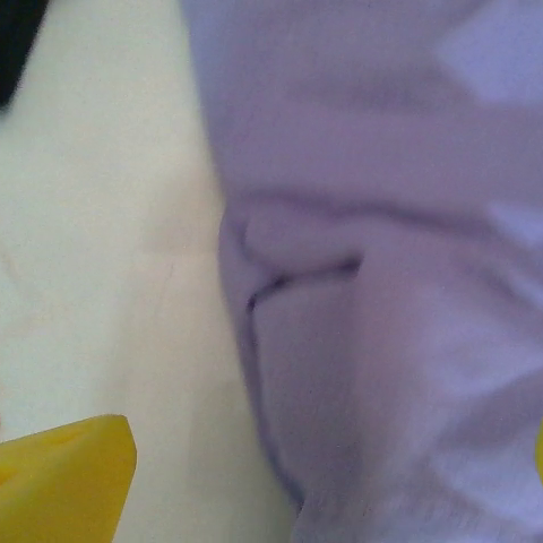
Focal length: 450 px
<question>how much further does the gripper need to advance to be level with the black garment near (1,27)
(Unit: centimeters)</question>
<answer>13.5cm</answer>
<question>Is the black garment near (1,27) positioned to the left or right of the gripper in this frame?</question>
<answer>Left</answer>
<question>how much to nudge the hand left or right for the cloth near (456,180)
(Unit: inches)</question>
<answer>2.2in to the right</answer>
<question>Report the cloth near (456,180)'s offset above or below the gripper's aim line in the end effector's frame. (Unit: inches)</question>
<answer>0.9in up</answer>
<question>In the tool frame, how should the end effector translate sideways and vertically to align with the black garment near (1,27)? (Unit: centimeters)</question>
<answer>13.6cm to the left / 8.3cm up</answer>
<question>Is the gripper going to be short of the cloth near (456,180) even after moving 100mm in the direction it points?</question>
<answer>Yes</answer>
